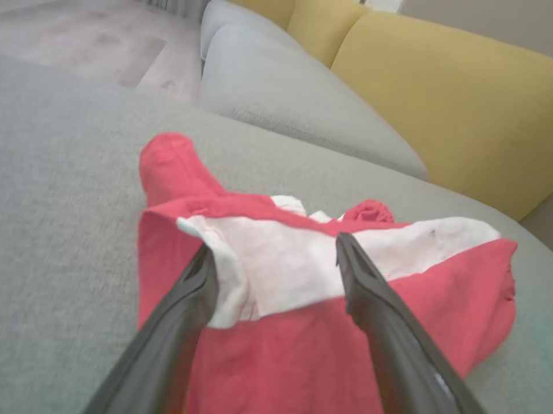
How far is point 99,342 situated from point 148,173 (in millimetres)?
79

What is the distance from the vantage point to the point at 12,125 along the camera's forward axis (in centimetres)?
18.5

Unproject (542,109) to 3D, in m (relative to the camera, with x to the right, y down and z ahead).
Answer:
(0.575, -0.212, 0.587)

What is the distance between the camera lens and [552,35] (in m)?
0.82

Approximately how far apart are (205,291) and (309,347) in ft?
0.19

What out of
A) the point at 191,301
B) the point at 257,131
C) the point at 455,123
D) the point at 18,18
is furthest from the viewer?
the point at 18,18

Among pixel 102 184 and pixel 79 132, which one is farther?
pixel 79 132

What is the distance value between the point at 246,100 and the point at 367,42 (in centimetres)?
98.5

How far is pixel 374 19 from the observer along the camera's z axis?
1270 mm

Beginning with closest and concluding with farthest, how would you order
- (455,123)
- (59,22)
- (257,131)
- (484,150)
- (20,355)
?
(20,355)
(257,131)
(484,150)
(455,123)
(59,22)

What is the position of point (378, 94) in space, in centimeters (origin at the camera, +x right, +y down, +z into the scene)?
(39.1, -42.9, 108.4)

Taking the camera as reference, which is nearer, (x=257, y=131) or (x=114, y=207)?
(x=114, y=207)

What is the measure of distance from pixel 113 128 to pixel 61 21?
6.225ft

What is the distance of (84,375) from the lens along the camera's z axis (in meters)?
0.10

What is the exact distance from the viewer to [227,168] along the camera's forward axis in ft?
0.79

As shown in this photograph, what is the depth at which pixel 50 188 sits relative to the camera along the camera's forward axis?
0.16 m

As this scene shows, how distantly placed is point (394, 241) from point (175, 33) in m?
2.65

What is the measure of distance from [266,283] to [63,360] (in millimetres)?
83

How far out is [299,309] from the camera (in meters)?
0.12

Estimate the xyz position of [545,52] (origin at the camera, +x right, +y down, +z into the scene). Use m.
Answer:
(0.829, -0.479, 0.832)

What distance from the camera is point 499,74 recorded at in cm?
67.1

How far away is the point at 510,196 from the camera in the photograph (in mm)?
710

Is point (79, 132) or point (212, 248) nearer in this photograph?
point (212, 248)
